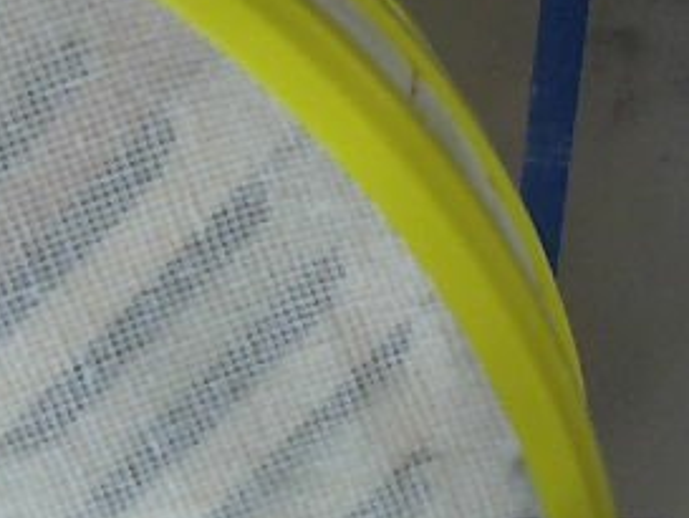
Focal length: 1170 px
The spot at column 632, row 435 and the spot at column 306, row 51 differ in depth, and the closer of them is the spot at column 306, row 51.
